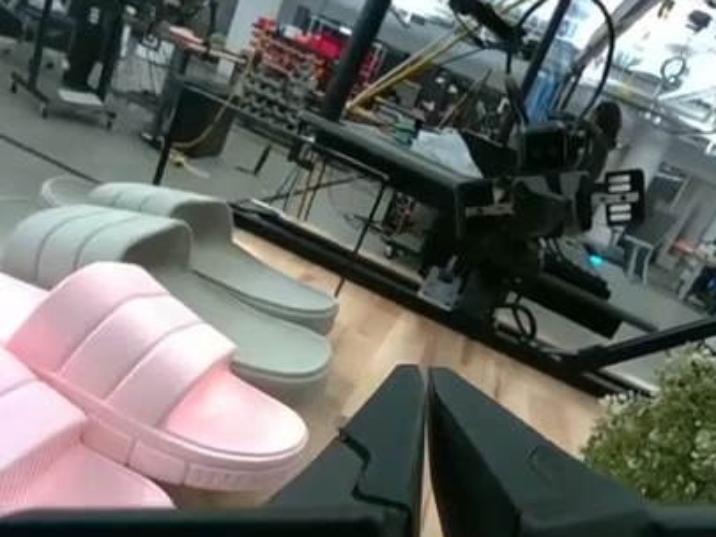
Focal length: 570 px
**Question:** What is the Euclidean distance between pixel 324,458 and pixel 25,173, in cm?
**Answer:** 265 centimeters

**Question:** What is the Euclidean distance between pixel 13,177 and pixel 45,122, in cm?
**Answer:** 73 centimeters

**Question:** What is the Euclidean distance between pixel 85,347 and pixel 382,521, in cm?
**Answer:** 21 centimeters

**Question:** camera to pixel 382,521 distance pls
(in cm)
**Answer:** Its depth is about 4 centimeters.

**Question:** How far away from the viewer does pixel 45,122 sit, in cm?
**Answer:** Depth: 288 centimeters.

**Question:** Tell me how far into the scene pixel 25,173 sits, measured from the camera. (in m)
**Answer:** 2.33 meters.

